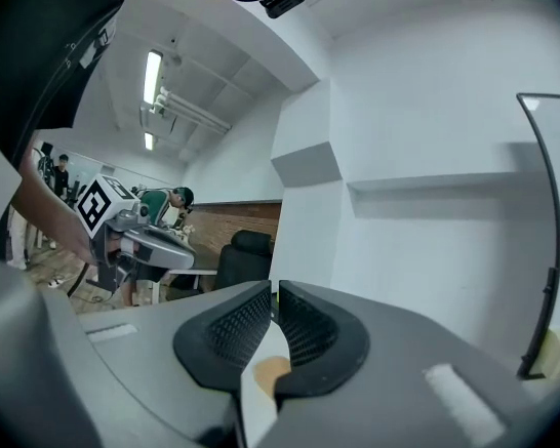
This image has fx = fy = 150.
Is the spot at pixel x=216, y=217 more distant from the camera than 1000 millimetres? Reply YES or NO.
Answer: YES
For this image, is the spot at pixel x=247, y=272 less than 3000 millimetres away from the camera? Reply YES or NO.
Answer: YES
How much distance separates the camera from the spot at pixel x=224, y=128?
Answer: approx. 2327 millimetres
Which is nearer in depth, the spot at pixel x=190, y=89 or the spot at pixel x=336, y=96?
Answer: the spot at pixel x=336, y=96
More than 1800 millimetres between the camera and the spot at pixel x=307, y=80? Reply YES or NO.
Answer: NO
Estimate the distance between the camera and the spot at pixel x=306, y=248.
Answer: approx. 824 millimetres
